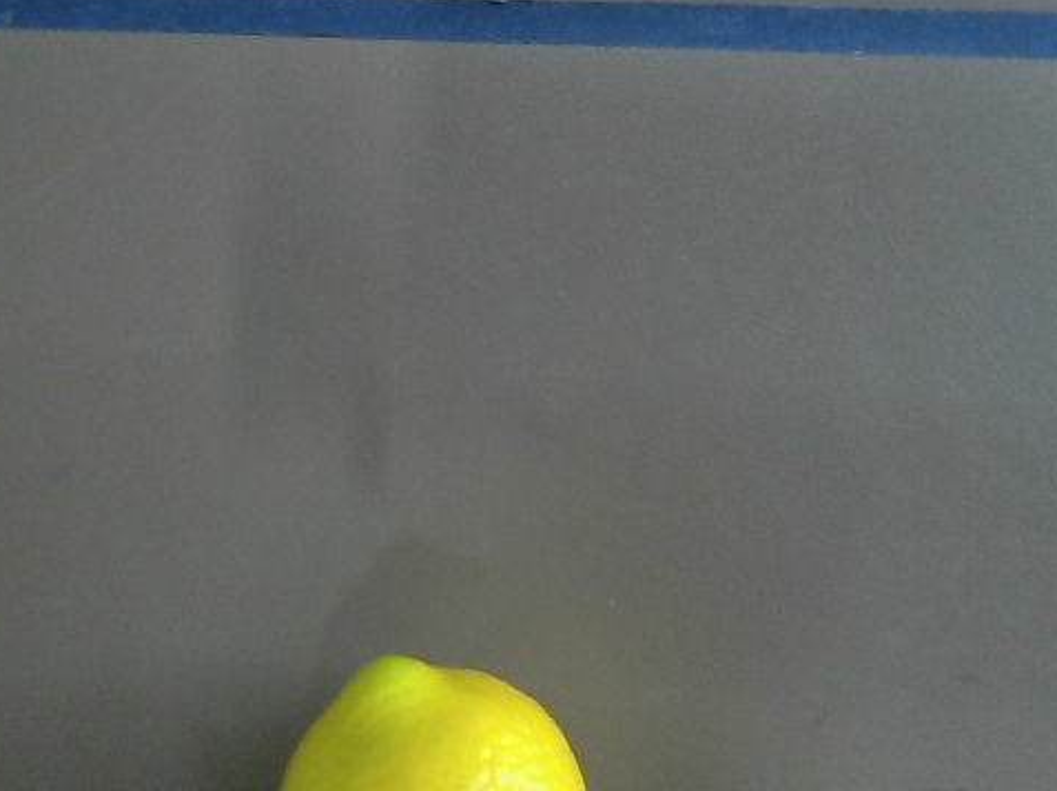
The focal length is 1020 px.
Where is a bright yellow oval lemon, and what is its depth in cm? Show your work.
Position in the image: (415, 725)
Endpoints: (315, 723), (555, 723)
Span in pixels = 555 - 315 = 240 px
True span: about 4.6 cm
Distance from the camera = focal length * true span / span in pixels = 1020 * 4.6 / 240 = 19.6 cm
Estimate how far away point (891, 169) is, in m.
0.224
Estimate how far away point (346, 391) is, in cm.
23.4
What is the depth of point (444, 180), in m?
0.233
